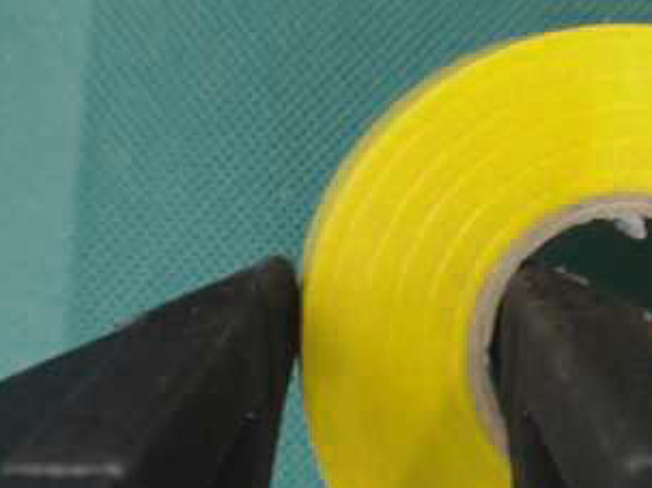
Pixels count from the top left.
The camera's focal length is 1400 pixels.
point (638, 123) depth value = 15cm.
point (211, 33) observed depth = 19cm.
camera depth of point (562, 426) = 11cm.
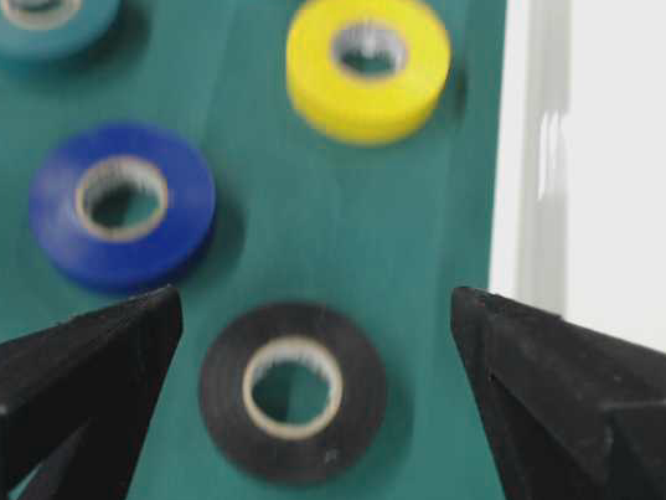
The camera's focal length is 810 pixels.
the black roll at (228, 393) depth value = 29cm.
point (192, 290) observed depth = 33cm.
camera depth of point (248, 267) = 34cm.
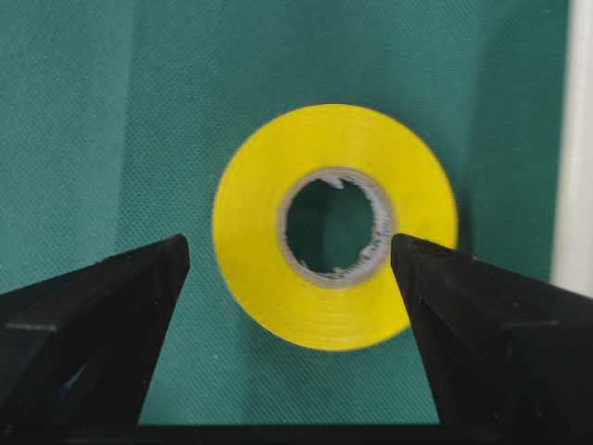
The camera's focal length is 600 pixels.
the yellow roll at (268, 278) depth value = 18cm.
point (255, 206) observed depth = 18cm.
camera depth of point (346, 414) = 20cm.
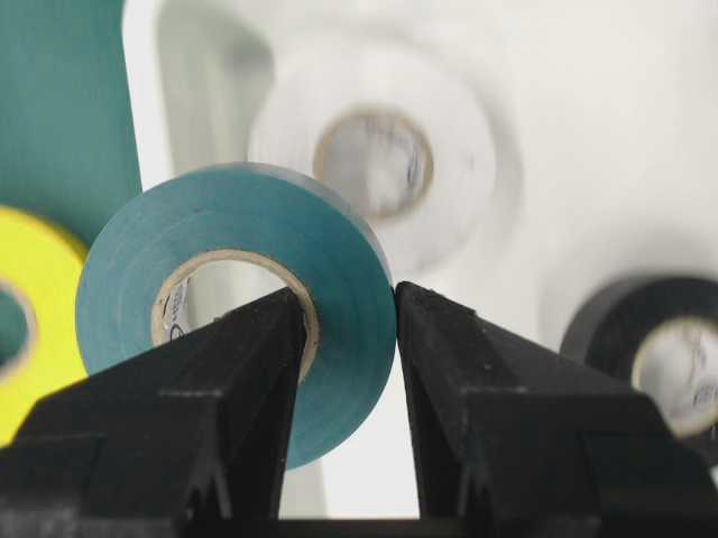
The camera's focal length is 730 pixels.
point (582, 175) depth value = 25cm.
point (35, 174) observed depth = 23cm.
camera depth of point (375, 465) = 25cm.
